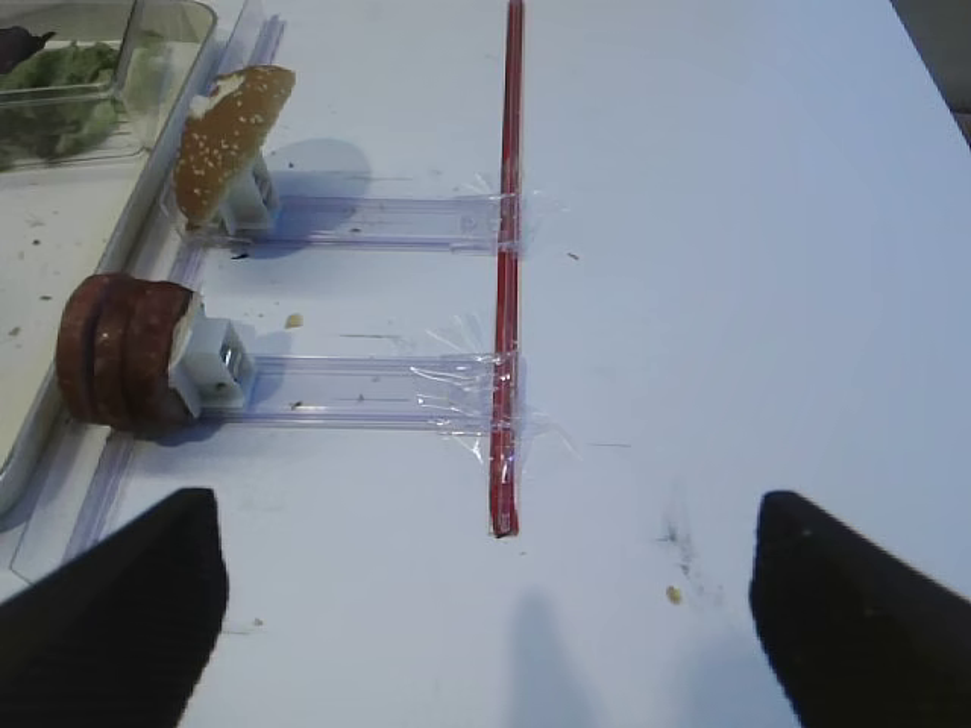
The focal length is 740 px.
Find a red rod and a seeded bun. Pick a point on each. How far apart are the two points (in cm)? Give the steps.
Red rod: at (504, 514), depth ≈ 30.3 cm
Seeded bun: at (228, 128), depth ≈ 32.5 cm
Gap in the image plane ≈ 20.3 cm
Depth gap = 32.5 - 30.3 = 2.2 cm
Straight-line distance = √(gap in the image plane² + depth gap²) = √(20.3² + 2.2²) = 20.4 cm
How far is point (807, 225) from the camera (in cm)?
39.8
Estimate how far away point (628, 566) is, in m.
0.290
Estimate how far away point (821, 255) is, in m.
0.385
